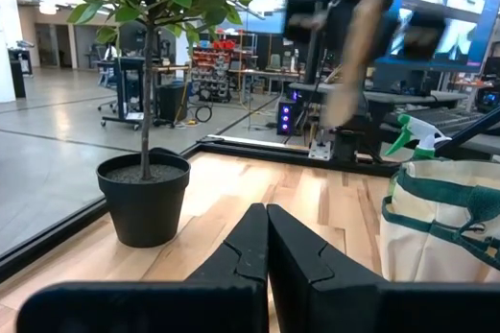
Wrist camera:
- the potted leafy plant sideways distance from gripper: 12.2 centimeters left.
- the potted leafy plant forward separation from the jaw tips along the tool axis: 25.6 centimeters.
